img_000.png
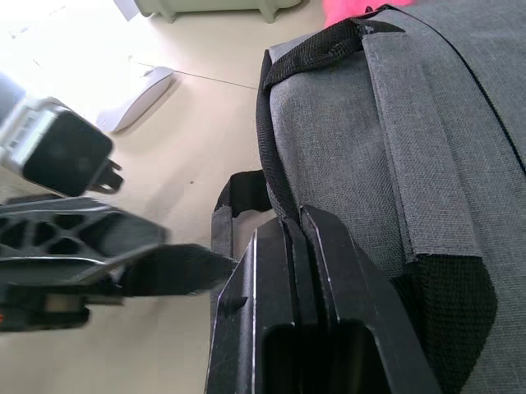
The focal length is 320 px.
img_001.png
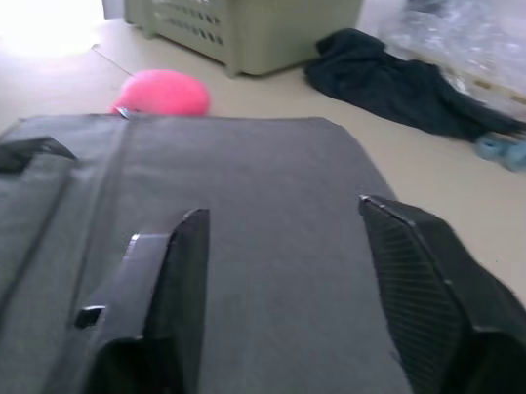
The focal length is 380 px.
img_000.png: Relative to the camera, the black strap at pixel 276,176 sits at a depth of 0.107 m.
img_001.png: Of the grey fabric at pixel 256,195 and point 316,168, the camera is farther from point 316,168.
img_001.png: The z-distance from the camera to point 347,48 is 0.470 m.
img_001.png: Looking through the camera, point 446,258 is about 0.067 m away.
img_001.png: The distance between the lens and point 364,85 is 0.466 m.
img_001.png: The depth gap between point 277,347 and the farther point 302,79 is 0.348 m.
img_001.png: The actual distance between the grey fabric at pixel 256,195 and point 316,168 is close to 0.066 m.
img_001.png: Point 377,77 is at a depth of 0.459 m.
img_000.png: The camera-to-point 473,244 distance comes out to 0.080 m.
